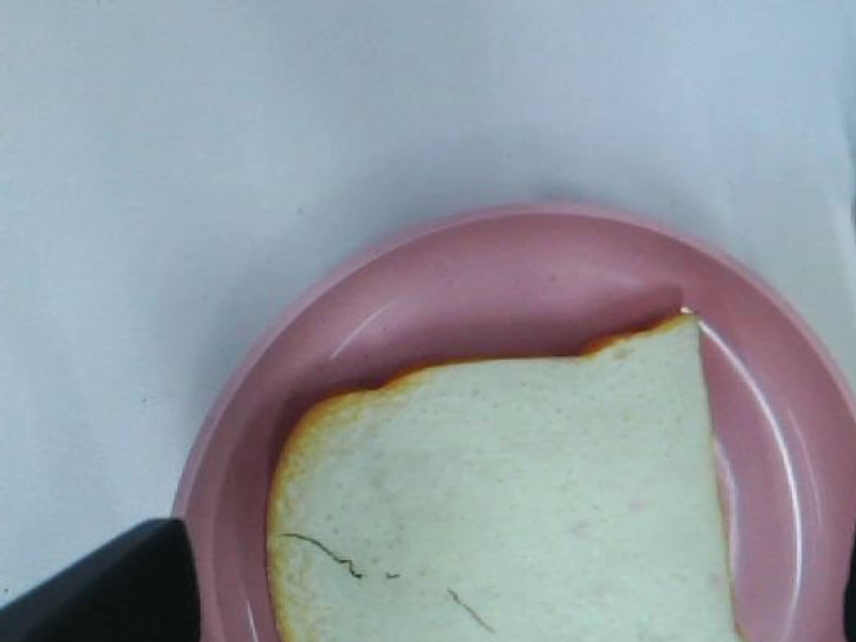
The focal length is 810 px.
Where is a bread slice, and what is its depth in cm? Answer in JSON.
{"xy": [498, 534], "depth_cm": 23.0}
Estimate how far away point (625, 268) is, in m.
0.246
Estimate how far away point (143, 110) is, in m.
0.233
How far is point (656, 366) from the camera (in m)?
0.242
